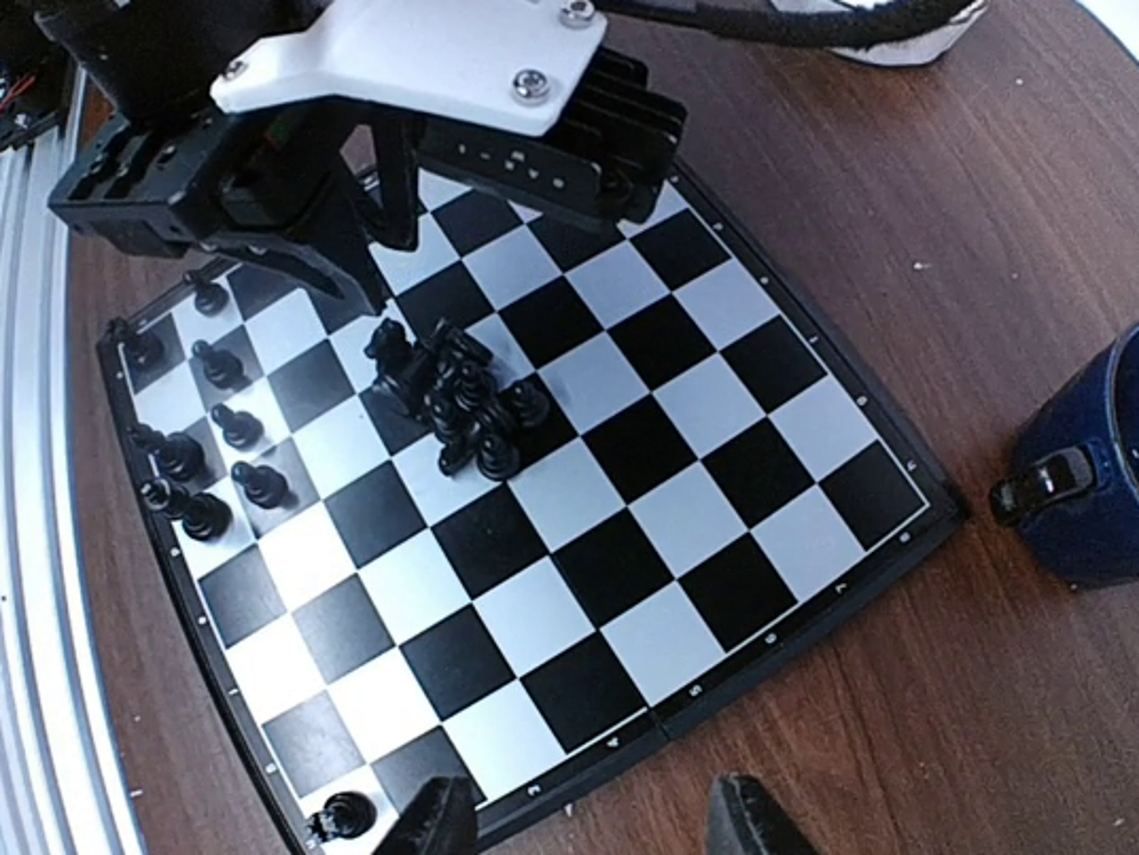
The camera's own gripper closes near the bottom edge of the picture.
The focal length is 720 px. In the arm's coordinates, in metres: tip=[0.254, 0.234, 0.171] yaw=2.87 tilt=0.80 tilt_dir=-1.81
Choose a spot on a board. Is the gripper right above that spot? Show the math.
Board: pixel (401, 626)
Where the gripper would land: (607, 754)
Gap right in the image: about -0.072 m
Gap up in the image: about 0.044 m
Image right, in the arm's axes = (cos(yaw), sin(yaw)) = (cos(2.87), sin(2.87)) = (-0.963, 0.268)
Image up, in the arm's axes = (-sin(yaw), cos(yaw)) = (-0.268, -0.963)
Move = gap right * image right + gap up * image up = -0.072 * (-0.963, 0.268) + 0.044 * (-0.268, -0.963) = (0.058, -0.062) m
New position = tip + move = (0.254, 0.234) + (0.058, -0.062) = (0.312, 0.172) m
Distance to move = sqrt(0.058^2 + (-0.062)^2) = 0.085 m
Lined up (within 0.02 m)? 0.085 >= 0.02, so no
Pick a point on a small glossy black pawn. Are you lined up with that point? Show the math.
Small glossy black pawn: pixel (264, 486)
Where the gripper would land: (607, 754)
Gap right in the image: about -0.128 m
Gap up in the image: about 0.094 m
Image right, in the arm's axes = (cos(yaw), sin(yaw)) = (cos(2.87), sin(2.87)) = (-0.963, 0.268)
Image up, in the arm's axes = (-sin(yaw), cos(yaw)) = (-0.268, -0.963)
Move = gap right * image right + gap up * image up = -0.128 * (-0.963, 0.268) + 0.094 * (-0.268, -0.963) = (0.098, -0.125) m
New position = tip + move = (0.254, 0.234) + (0.098, -0.125) = (0.352, 0.109) m
Distance to move = sqrt(0.098^2 + (-0.125)^2) = 0.159 m
Lined up (within 0.02 m)? 0.159 >= 0.02, so no
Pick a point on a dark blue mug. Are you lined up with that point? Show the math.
Dark blue mug: pixel (1127, 489)
Where the gripper would land: (607, 754)
Gap right in the image: about 0.166 m
Gap up in the image: about 0.065 m
Image right, in the arm's axes = (cos(yaw), sin(yaw)) = (cos(2.87), sin(2.87)) = (-0.963, 0.268)
Image up, in the arm's axes = (-sin(yaw), cos(yaw)) = (-0.268, -0.963)
Move = gap right * image right + gap up * image up = 0.166 * (-0.963, 0.268) + 0.065 * (-0.268, -0.963) = (-0.177, -0.018) m
New position = tip + move = (0.254, 0.234) + (-0.177, -0.018) = (0.077, 0.216) m
Distance to move = sqrt((-0.177)^2 + (-0.018)^2) = 0.178 m
Lined up (within 0.02 m)? 0.178 >= 0.02, so no
